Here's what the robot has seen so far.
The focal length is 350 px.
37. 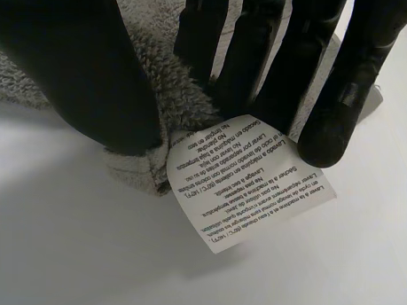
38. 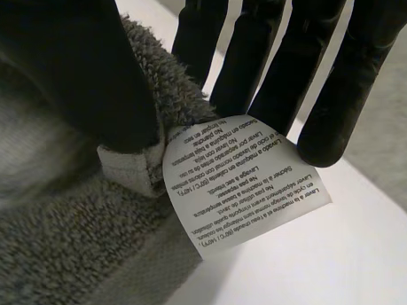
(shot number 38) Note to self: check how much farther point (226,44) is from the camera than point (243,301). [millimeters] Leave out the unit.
388
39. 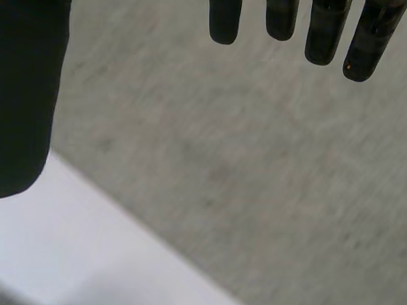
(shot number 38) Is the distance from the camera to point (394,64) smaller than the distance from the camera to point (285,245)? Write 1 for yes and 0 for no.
0
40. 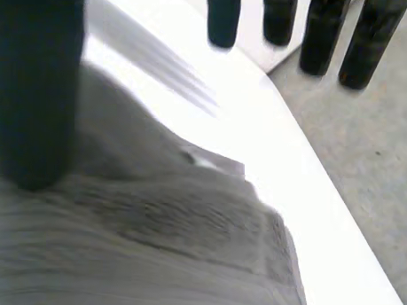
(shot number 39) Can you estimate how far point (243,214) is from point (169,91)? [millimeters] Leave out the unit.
237
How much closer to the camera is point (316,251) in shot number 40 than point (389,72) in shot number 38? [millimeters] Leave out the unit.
126
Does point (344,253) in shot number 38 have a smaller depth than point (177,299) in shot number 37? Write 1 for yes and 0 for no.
0
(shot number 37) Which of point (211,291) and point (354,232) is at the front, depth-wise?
point (211,291)
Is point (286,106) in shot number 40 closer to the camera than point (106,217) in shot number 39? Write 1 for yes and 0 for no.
0
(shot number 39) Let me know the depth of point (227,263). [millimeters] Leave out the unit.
598
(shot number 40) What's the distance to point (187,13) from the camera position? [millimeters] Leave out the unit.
645
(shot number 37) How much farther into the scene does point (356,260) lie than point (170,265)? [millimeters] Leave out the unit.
55
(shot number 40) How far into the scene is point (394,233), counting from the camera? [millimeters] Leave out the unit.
567
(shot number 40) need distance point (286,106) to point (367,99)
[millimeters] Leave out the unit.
188
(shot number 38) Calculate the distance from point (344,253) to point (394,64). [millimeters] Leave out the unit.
324
